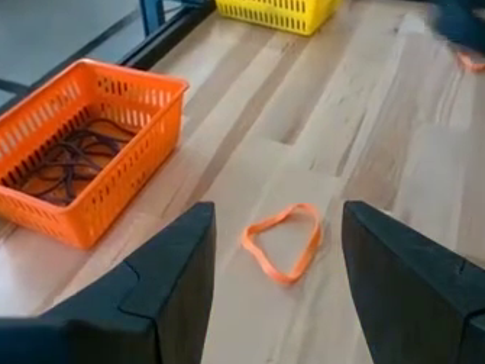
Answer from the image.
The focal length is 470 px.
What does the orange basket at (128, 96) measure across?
0.15 meters.
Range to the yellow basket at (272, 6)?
0.54 meters.
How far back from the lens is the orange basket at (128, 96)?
0.40 meters.
